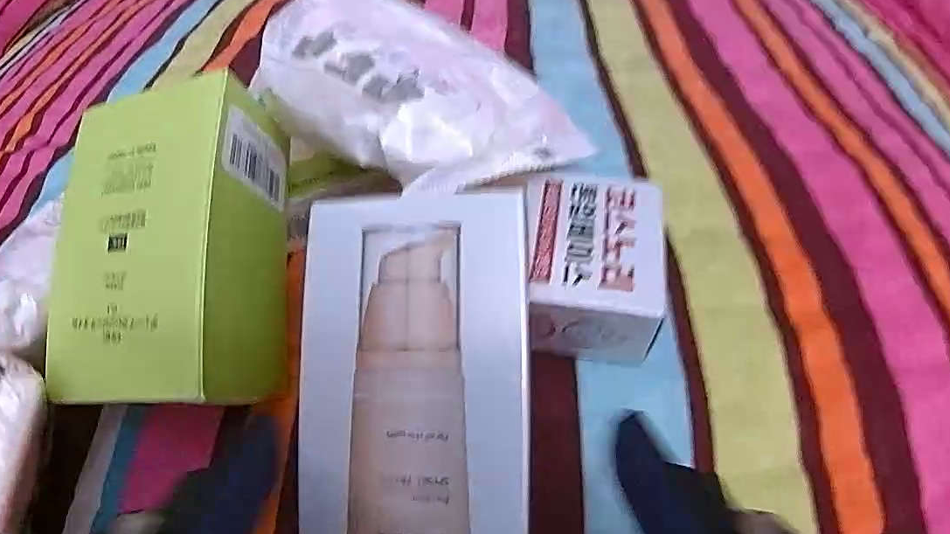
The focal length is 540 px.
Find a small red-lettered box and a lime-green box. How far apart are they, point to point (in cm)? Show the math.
Small red-lettered box: pixel (596, 229), depth ≈ 14.4 cm
Lime-green box: pixel (169, 304), depth ≈ 11.4 cm
Gap in the image plane ≈ 10.8 cm
Depth gap = 14.4 - 11.4 = 3.0 cm
Total distance = √(gap in the image plane² + depth gap²) = √(10.8² + 3.0²) = 11.2 cm
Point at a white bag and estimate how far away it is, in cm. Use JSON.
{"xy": [363, 75], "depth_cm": 13.8}
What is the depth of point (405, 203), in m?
0.120
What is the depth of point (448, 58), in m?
0.147
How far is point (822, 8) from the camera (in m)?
0.338
